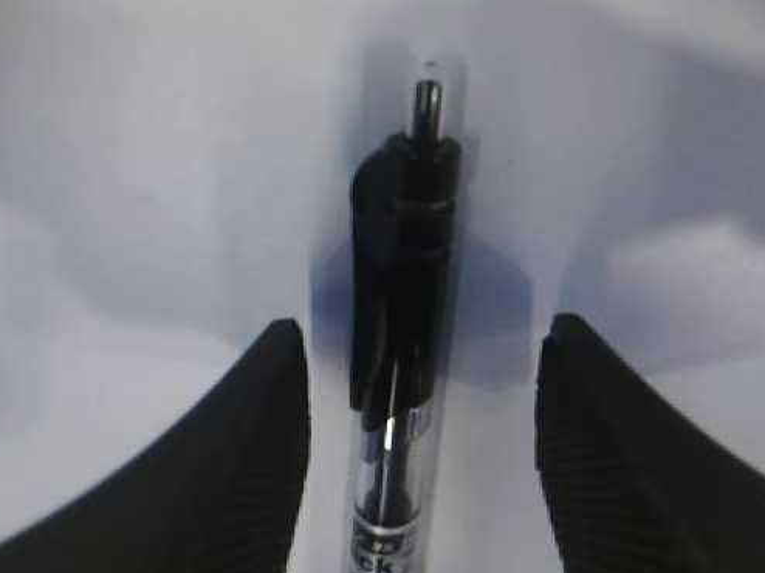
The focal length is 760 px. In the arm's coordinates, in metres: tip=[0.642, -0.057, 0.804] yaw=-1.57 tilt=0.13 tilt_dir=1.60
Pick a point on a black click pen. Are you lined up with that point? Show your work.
Black click pen: pixel (406, 185)
Going straight down, the gripper lands at: (417, 339)
Error right in the image ≈ -0.002 m
Error up in the image ≈ 0.027 m
Image right, in the arm's axes = (cos(yaw), sin(yaw)) = (cos(-1.57), sin(-1.57)) = (0.001, -1.000)
Image up, in the arm's axes = (-sin(yaw), cos(yaw)) = (1.000, 0.001)
Move = error right × image right + error up × image up = -0.002 × (0.001, -1.000) + 0.027 × (1.000, 0.001) = (0.027, 0.002) m
New position = tip + move = (0.642, -0.057) + (0.027, 0.002) = (0.669, -0.055) m
Length of the move = √(0.027² + 0.002²) = 0.027 m
Lined up (within 0.02 m)? 0.027 ≥ 0.02, so no
